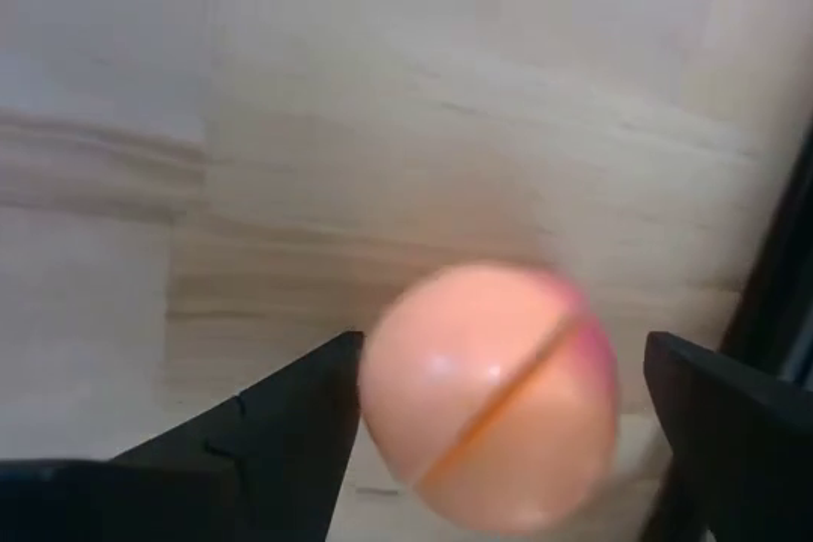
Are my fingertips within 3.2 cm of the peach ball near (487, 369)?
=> Yes
